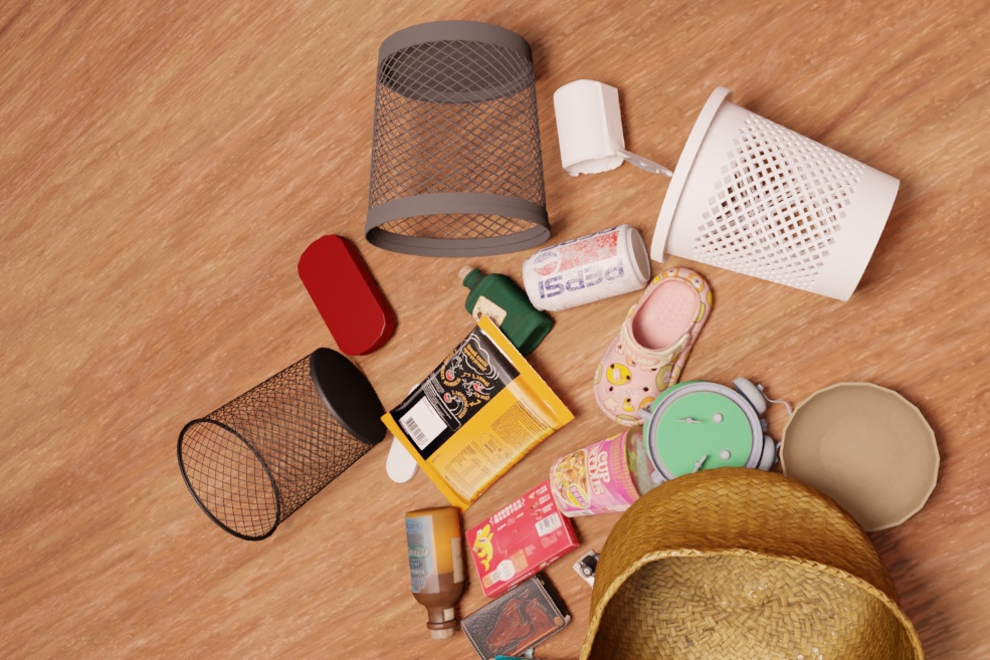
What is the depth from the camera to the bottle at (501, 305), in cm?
114.2
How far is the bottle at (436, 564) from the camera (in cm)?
114.7
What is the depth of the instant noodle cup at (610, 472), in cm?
105.9
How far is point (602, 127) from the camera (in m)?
1.037
